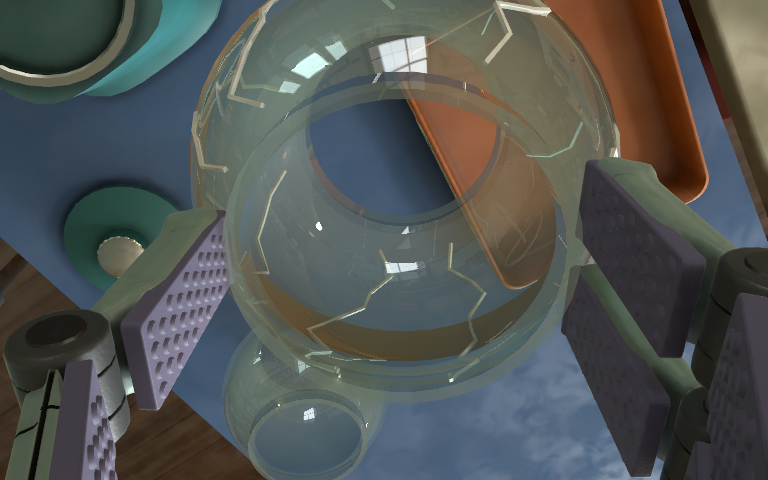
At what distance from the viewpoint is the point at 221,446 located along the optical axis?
1628 mm

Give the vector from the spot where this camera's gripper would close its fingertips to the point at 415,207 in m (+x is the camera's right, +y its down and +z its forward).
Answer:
(0.021, -0.033, 0.337)

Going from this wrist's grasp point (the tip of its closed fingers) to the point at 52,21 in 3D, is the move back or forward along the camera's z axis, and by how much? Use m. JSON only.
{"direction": "forward", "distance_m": 0.155}

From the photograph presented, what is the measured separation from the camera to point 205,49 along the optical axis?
398 millimetres

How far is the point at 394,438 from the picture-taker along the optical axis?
56.6cm

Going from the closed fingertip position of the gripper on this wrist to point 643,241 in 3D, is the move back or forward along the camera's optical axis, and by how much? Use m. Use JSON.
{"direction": "back", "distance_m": 0.029}

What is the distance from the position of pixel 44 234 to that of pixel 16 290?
109.3 cm

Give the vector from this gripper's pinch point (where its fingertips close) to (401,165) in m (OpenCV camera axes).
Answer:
(0.009, -0.063, 0.321)

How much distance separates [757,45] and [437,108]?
28.7 centimetres

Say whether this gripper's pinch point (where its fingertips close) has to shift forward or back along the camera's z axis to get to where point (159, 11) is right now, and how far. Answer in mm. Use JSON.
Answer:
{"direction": "forward", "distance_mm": 159}

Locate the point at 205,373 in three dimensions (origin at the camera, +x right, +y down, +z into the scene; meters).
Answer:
(-0.149, 0.111, 0.506)

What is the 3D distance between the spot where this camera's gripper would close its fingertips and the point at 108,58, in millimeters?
227

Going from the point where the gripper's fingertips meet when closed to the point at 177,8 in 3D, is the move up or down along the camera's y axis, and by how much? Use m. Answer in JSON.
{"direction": "up", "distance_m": 0.128}

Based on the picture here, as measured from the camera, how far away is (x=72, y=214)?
0.421 metres

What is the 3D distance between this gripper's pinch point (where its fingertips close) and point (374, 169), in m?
0.325

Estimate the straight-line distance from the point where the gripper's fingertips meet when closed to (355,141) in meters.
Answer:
0.319

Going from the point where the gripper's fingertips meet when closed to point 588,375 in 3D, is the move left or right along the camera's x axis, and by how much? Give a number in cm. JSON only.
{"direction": "right", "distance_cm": 4.0}

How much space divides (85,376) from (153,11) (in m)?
0.250

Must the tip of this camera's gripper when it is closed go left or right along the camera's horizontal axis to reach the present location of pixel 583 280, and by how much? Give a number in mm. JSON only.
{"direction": "right", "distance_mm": 41}

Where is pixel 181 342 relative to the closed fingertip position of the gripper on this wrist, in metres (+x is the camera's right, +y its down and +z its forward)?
(-0.041, 0.011, -0.018)
